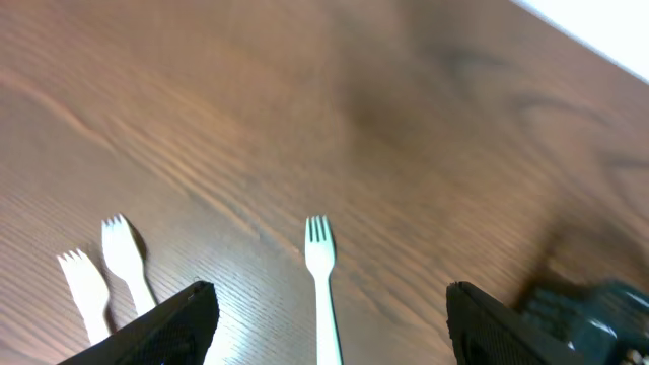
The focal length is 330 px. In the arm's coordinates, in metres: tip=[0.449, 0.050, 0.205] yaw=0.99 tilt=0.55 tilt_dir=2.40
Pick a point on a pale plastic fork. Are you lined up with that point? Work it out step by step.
Pale plastic fork: pixel (88, 288)
Where the gripper would land: (304, 239)
Offset right in the picture: about -0.189 m
Offset up in the picture: about -0.043 m
Picture right, in the arm's axes = (cos(yaw), sin(yaw)) = (cos(0.99), sin(0.99)) = (0.549, 0.836)
Picture up, in the arm's axes = (-sin(yaw), cos(yaw)) = (-0.836, 0.549)
Move = offset right * picture right + offset up * picture up = -0.189 * (0.549, 0.836) + (-0.043) * (-0.836, 0.549) = (-0.068, -0.182) m
Goal = tip + move = (0.449, 0.050) + (-0.068, -0.182) = (0.381, -0.132) m
Length of the move = sqrt((-0.068)^2 + (-0.182)^2) = 0.194 m
Lined up (within 0.02 m)? 0.194 >= 0.02, so no
